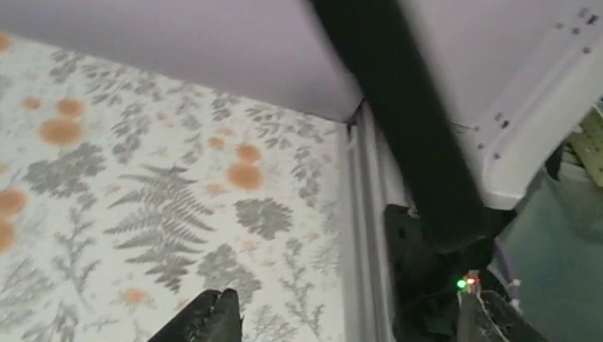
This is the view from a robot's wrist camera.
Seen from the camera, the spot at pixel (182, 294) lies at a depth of 52.0cm.
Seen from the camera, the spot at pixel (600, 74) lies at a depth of 40.5cm.
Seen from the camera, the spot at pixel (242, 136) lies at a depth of 69.7cm.
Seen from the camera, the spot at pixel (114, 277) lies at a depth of 51.2cm.
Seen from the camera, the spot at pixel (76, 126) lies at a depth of 62.7cm.
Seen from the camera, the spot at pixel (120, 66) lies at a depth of 72.5cm.
